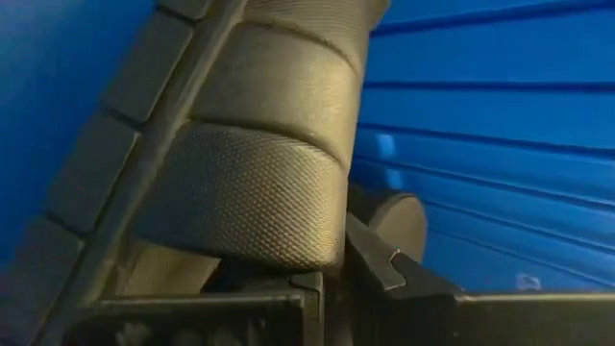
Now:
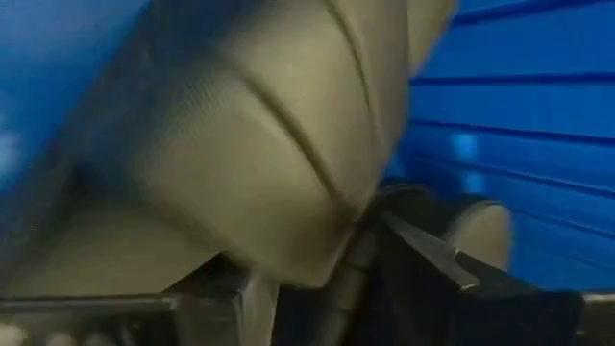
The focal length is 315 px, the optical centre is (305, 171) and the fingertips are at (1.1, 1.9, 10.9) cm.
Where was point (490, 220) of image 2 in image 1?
[406, 210]
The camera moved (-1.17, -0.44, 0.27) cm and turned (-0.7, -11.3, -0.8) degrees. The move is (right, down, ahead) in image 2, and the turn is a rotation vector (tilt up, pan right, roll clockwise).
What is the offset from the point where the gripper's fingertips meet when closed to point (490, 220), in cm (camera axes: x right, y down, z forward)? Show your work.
Same point in image 1: (406, 210)
Lens distortion: small, but the point shifts too little to triangulate reliably
Depth by eye ~ 18.0 cm
Right of the camera = (x - centre x) * depth / focal length = (490 - 305) * 18.0 / 315 = 10.6 cm
Down from the camera = (y - centre y) * depth / focal length = (220 - 171) * 18.0 / 315 = 2.8 cm
Offset = (right, down, depth) - fingertips = (10.6, 2.8, 18.0) - (1.1, 1.9, 10.9) = (9.5, 0.9, 7.1) cm
Between the fingers? no
